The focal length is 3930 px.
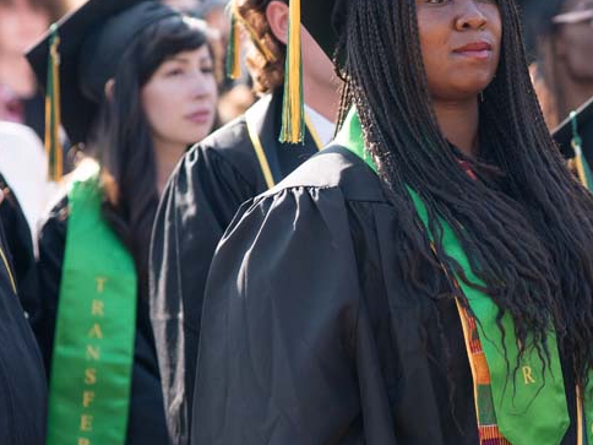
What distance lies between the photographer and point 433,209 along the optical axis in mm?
7488

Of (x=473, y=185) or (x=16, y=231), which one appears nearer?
(x=473, y=185)

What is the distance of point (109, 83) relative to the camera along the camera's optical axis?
11.5m

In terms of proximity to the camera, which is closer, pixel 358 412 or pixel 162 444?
pixel 358 412

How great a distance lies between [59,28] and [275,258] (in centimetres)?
446

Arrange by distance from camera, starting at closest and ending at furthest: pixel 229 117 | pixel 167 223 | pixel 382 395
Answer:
pixel 382 395, pixel 167 223, pixel 229 117

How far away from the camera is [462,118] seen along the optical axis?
26.2 feet

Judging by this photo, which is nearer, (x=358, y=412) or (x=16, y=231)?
(x=358, y=412)

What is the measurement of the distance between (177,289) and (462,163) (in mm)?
1986

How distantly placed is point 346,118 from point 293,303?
0.88m

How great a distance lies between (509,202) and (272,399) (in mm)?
824

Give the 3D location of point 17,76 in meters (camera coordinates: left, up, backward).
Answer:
(1.13, 0.59, -16.06)

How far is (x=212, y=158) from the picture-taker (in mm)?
9807

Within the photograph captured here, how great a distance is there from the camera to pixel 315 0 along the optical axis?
8.30 m

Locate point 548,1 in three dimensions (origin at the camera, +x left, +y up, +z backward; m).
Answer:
(-0.82, 0.72, -12.83)

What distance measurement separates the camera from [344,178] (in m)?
7.50

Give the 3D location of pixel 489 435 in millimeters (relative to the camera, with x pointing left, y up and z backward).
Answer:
(-357, -394, -7267)

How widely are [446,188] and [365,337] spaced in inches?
19.8

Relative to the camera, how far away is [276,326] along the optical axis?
715 cm

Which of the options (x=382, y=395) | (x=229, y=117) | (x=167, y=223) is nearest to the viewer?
(x=382, y=395)

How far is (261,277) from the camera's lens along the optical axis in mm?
7254

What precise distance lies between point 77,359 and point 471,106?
306cm

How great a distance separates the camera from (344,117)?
803 cm
